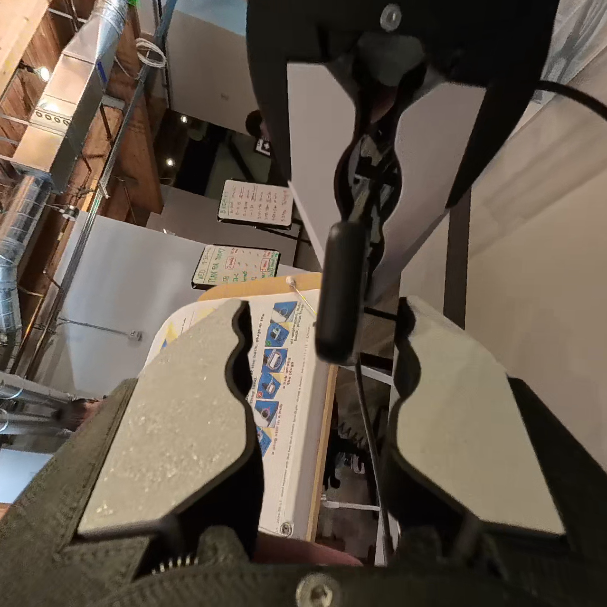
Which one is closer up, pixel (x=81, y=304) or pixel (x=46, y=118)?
pixel (x=46, y=118)
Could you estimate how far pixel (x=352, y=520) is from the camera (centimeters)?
245
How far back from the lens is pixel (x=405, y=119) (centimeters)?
13
